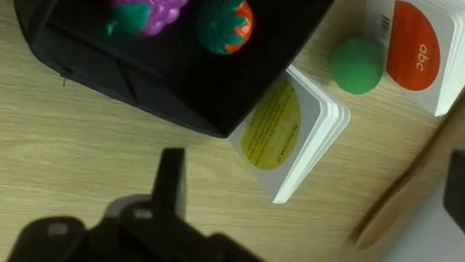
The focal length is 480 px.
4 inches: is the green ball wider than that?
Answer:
no
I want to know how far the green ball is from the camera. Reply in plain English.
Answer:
17.4 inches, roughly.
